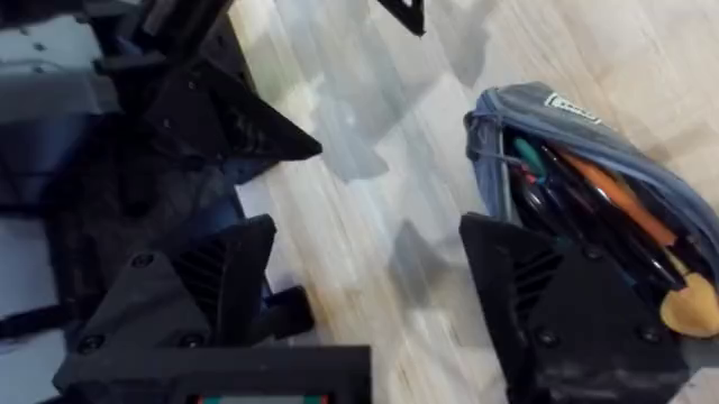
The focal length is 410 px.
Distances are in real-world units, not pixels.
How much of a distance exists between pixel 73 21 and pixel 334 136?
0.22m

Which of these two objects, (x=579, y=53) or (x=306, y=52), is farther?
(x=306, y=52)

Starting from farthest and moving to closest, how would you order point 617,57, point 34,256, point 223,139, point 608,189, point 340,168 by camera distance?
point 34,256, point 340,168, point 617,57, point 608,189, point 223,139

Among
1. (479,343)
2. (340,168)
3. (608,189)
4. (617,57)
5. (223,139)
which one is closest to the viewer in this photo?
(223,139)

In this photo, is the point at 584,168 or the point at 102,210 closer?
the point at 584,168

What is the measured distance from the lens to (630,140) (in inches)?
11.87

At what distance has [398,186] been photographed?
0.38 metres

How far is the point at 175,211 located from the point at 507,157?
1.75 metres

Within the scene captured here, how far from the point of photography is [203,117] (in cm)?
24.4

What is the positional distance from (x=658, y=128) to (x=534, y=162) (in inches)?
3.65

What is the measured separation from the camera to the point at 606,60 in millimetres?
307

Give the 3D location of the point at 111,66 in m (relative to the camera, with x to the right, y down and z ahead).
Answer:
(-0.183, -0.094, 0.297)

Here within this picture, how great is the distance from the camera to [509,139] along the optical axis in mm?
279

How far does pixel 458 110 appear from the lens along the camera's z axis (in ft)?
1.16

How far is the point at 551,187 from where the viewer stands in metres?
0.29

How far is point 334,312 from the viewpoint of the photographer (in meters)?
0.41

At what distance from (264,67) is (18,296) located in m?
2.01

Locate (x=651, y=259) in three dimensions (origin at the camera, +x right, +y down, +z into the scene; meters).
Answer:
(0.186, 0.042, 0.266)

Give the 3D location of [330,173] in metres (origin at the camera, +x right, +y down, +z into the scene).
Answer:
(-0.033, -0.022, 0.410)

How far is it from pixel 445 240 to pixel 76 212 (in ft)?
7.33

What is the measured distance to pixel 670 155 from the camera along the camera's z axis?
0.956 ft

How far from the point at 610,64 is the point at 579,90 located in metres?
0.03

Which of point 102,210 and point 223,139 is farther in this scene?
point 102,210
